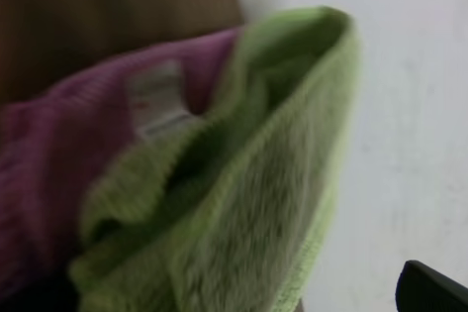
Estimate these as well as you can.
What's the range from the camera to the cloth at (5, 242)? Depth: 7.9 centimetres.
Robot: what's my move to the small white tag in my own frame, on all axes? 2.6 centimetres to the left, 4.9 centimetres up and 2.6 centimetres forward, gripper frame.
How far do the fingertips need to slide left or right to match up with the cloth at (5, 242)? About 5.9 centimetres to the left, I think.
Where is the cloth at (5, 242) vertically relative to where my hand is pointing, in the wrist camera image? It's 1.9 centimetres up.
